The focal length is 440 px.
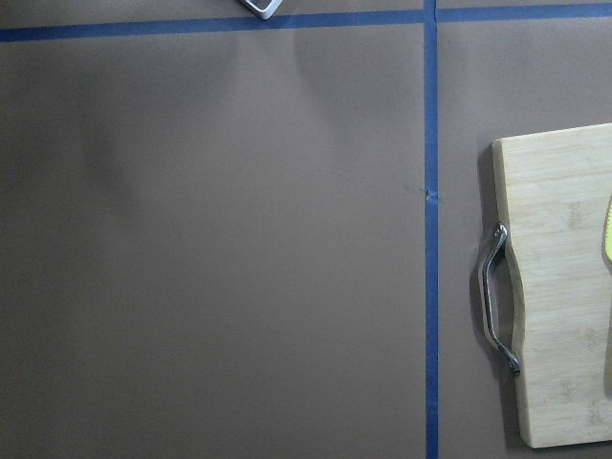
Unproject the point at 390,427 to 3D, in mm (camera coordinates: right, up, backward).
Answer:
(66, -154, -349)

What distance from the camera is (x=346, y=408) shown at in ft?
1.14

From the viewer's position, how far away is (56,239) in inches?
13.54

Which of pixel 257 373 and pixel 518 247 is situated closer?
pixel 518 247

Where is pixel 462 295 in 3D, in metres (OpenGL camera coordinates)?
(0.119, -0.048, -0.340)

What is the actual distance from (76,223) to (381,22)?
0.28 m

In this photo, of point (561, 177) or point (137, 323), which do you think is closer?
point (561, 177)

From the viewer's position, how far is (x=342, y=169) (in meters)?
0.34

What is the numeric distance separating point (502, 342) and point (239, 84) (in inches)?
11.03

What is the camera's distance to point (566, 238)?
1.054ft

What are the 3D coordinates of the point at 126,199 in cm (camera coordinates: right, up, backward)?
(-13.8, 2.5, -34.1)

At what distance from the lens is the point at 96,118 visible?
0.34m

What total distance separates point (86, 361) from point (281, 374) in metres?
0.15

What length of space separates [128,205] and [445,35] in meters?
0.27

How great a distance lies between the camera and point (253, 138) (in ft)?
1.10

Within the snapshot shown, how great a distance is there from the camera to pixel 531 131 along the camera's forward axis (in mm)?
330

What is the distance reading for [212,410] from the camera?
350 millimetres

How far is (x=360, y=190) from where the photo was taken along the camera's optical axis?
0.34 metres

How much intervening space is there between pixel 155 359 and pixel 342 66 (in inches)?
10.49

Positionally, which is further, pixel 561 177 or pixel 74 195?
pixel 74 195

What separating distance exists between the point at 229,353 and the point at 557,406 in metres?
0.25
